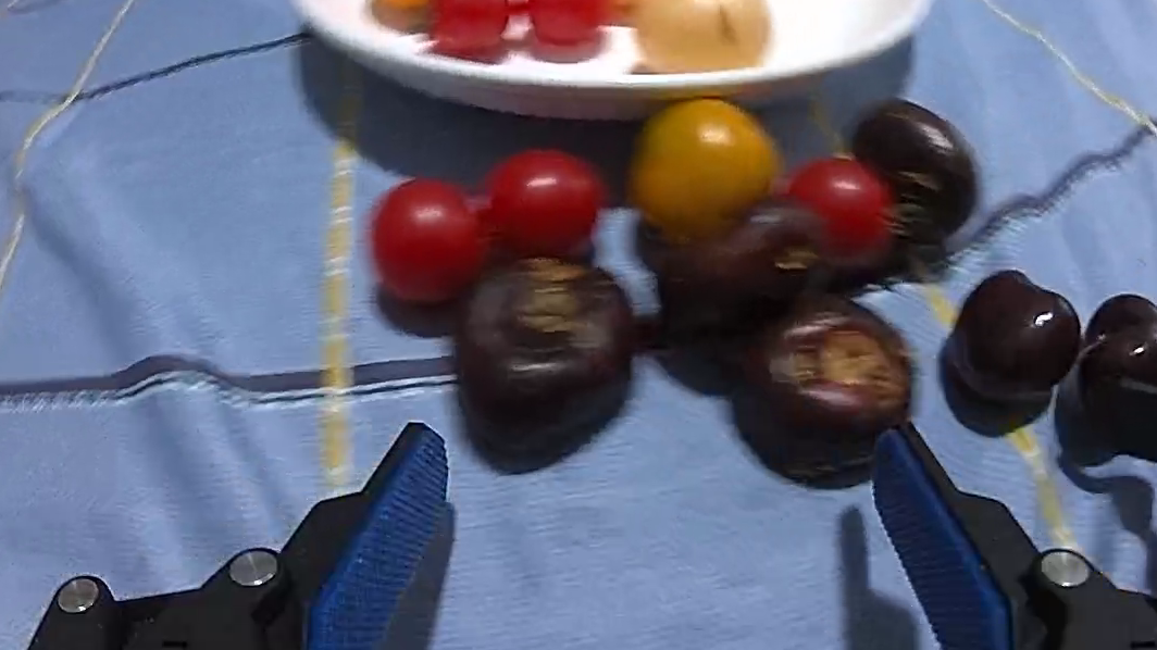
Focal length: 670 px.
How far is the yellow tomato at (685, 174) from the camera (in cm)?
16.9
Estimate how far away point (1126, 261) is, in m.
0.18
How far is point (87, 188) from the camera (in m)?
0.18
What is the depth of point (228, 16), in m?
0.26
